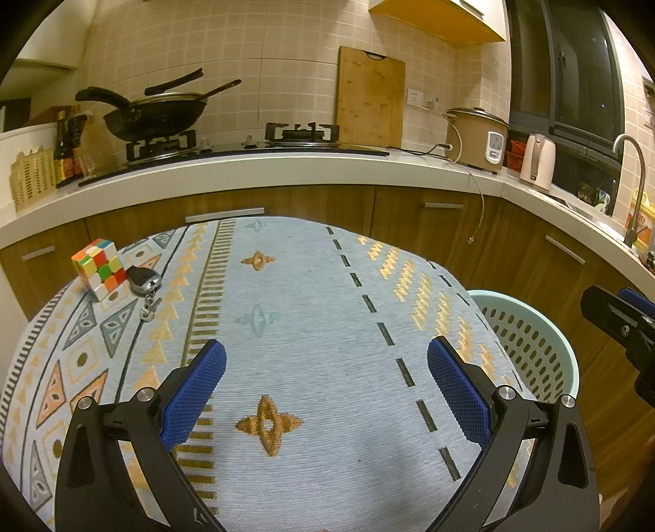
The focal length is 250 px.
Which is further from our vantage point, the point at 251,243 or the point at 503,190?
the point at 503,190

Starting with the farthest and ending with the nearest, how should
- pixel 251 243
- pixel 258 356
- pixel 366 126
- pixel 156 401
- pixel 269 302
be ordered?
pixel 366 126 > pixel 251 243 > pixel 269 302 > pixel 258 356 > pixel 156 401

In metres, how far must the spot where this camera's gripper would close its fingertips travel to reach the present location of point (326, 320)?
0.092

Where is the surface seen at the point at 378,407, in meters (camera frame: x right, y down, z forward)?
(0.034, 0.093, 0.151)

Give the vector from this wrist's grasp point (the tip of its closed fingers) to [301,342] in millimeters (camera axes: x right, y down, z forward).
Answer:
(-21, 23, 69)

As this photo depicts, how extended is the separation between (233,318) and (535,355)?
48.5 centimetres

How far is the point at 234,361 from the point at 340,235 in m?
0.235

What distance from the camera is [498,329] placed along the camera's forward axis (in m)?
0.389

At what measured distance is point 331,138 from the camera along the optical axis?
694 mm

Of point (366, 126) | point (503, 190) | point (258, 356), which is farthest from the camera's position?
point (366, 126)

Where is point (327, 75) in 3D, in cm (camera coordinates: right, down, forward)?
(0.1, -77.9, 78.4)

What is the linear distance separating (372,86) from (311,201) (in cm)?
77.4

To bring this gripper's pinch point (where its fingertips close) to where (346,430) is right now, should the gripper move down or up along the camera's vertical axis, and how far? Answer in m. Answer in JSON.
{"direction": "down", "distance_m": 0.067}

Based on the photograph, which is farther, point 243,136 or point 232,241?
point 243,136

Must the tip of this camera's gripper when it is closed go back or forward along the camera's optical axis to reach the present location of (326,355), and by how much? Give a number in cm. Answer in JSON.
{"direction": "forward", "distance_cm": 5.9}

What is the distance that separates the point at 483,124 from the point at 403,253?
2.521 feet

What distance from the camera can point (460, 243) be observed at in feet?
2.181

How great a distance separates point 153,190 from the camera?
330mm

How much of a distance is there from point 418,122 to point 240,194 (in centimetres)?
101.5

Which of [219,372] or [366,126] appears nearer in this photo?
[219,372]

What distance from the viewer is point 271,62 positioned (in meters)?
0.693

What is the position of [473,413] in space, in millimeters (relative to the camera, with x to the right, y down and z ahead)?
(49, 48, 64)

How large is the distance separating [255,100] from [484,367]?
101.6 cm

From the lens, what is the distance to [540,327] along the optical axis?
0.319 metres

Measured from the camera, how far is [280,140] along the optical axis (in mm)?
627

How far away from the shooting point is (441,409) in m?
0.147

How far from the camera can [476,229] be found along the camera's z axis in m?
0.656
